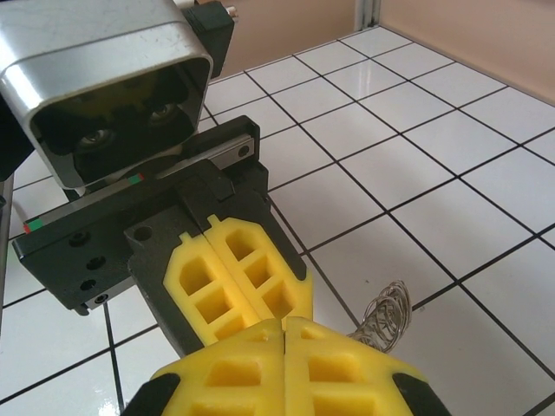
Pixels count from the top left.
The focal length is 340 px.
Relative to the camera, pixel (471, 286) sits at a depth of 30.3 cm.
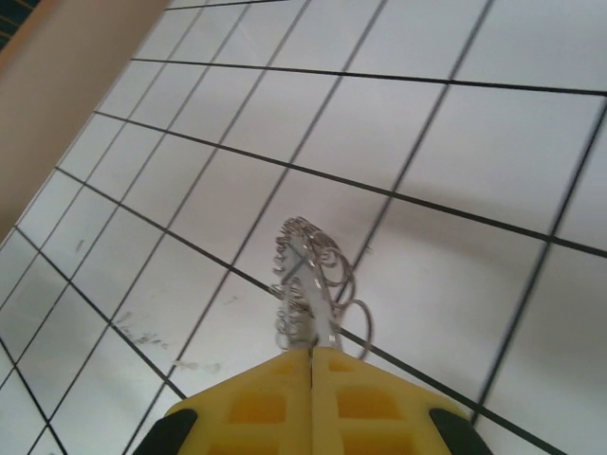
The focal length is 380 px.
Relative to the camera, pixel (300, 376) sits at a depth of 7.4 cm.
